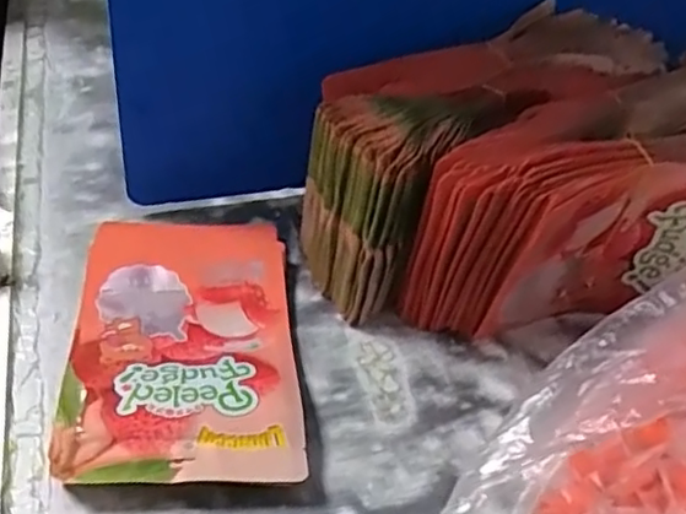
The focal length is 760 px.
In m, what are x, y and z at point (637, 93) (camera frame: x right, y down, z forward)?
(0.214, -0.120, 0.603)

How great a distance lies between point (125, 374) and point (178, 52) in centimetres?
24.0

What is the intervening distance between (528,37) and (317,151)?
20.0cm

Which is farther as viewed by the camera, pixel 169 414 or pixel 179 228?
pixel 179 228

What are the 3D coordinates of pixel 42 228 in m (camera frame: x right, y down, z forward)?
(-0.268, -0.026, 0.653)

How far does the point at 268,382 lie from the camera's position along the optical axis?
53.1 cm

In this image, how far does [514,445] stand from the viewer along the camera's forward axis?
0.448m

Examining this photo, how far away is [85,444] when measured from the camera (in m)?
0.470

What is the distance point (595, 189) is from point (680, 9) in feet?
0.901

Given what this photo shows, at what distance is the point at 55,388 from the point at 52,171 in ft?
0.932

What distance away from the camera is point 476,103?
1.871ft

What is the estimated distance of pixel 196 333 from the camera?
574 mm

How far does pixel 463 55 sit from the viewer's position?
615 mm

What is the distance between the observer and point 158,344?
1.820 feet

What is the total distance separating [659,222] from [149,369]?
375mm

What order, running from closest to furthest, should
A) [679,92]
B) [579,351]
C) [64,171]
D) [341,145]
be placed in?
[579,351] → [341,145] → [679,92] → [64,171]

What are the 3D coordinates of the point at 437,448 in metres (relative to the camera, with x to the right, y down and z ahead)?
(0.063, 0.131, 0.534)

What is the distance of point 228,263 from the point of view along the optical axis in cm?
62.3

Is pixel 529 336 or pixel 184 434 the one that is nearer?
pixel 184 434

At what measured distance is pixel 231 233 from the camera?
0.648 m

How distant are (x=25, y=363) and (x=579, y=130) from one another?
0.432 metres

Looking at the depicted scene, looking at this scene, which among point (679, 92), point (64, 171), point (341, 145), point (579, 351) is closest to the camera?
point (579, 351)

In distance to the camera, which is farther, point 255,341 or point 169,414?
point 255,341
